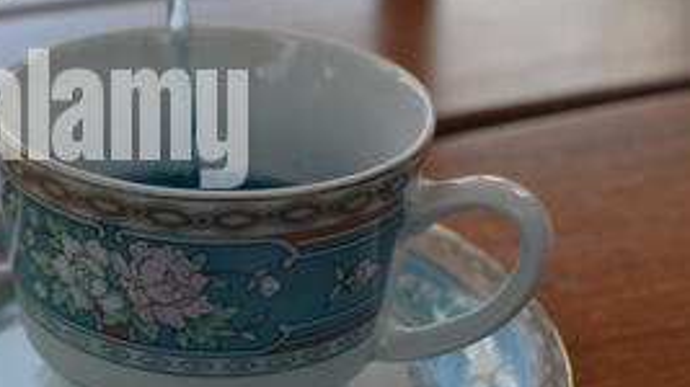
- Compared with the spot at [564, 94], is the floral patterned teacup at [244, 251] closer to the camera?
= Yes
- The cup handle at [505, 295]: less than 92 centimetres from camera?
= Yes
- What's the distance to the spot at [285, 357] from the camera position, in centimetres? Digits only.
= 36.9
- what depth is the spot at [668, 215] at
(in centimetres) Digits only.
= 45.3
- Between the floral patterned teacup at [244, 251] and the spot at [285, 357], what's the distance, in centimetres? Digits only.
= 2.5
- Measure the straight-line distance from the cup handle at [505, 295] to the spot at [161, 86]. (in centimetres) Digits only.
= 9.3
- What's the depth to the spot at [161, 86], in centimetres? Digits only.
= 43.0
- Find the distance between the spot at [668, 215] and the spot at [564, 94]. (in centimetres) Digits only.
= 7.6
